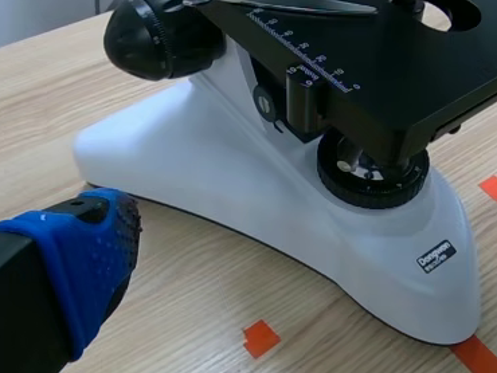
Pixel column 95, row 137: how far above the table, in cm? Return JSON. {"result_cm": 4.7}
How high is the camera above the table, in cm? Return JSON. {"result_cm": 30.0}
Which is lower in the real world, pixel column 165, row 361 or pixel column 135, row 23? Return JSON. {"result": "pixel column 165, row 361"}
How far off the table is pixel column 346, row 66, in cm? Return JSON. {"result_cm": 18.4}
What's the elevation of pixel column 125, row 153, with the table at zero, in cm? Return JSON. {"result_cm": 4.6}
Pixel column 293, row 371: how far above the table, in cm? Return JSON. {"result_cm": 0.0}
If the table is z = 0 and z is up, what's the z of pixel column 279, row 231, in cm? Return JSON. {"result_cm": 3.9}
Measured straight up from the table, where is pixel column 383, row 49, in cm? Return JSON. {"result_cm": 18.5}
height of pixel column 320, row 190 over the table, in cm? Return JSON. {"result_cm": 7.1}
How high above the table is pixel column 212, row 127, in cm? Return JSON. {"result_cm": 6.0}
